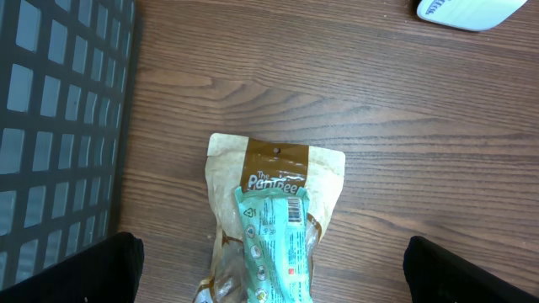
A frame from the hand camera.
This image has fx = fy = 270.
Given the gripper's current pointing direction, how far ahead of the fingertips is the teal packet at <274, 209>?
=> 14.4 cm.
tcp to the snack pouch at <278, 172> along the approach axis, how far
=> 18.1 cm.
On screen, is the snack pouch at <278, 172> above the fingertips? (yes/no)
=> Yes.
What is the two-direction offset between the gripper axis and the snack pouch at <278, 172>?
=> Right: 0.9 cm; down: 7.5 cm.
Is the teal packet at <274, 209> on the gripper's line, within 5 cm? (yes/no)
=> No.
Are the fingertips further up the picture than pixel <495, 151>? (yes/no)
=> No.
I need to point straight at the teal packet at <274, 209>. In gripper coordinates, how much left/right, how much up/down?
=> Right: 0.4 cm; down: 9.6 cm.
